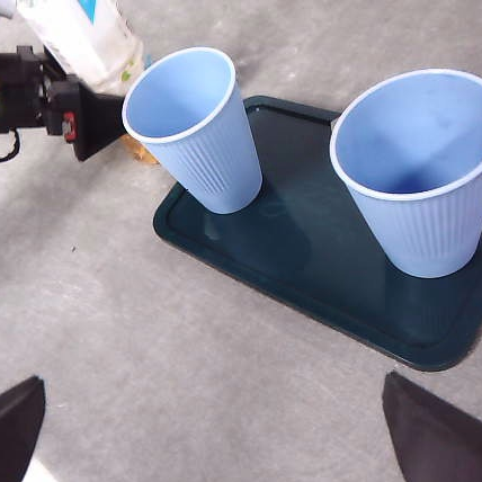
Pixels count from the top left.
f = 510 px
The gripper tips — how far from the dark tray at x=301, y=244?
around 26.9 cm
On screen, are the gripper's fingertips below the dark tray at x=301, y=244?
yes
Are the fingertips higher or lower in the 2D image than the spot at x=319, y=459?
higher
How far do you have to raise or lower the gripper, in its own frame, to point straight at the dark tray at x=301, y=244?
down: 4.9 cm
